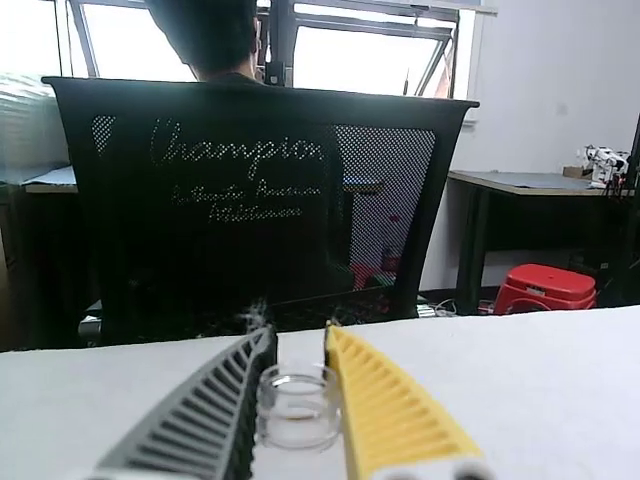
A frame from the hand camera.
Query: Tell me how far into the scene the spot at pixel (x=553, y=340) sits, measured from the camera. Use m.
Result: 0.411
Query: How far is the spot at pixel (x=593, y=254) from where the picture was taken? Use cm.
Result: 228.0
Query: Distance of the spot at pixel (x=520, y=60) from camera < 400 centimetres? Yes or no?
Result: yes
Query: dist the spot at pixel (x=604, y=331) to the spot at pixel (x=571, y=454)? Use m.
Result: 0.210
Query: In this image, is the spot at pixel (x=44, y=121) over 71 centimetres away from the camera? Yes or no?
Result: yes
